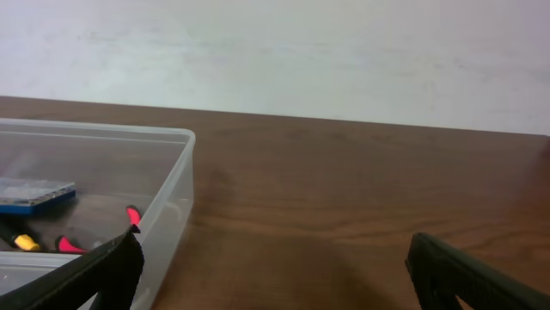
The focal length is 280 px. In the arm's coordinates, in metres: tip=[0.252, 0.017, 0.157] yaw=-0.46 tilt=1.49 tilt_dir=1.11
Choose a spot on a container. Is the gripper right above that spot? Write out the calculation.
Container: pixel (126, 163)
Going straight down, the gripper lands: below the image
Gap right in the image ~ -0.175 m
Gap up in the image ~ 0.222 m
Image right, in the arm's axes = (cos(yaw), sin(yaw)) = (cos(-0.46), sin(-0.46)) = (0.896, -0.444)
Image up, in the arm's axes = (-sin(yaw), cos(yaw)) = (0.444, 0.896)
Move = gap right * image right + gap up * image up = -0.175 * (0.896, -0.444) + 0.222 * (0.444, 0.896) = (-0.058, 0.277) m
Target = tip + move = (0.252, 0.017) + (-0.058, 0.277) = (0.194, 0.294) m
Distance to move = sqrt((-0.058)**2 + 0.277**2) = 0.283 m
Lined up (within 0.02 m)? 0.283 >= 0.02, so no
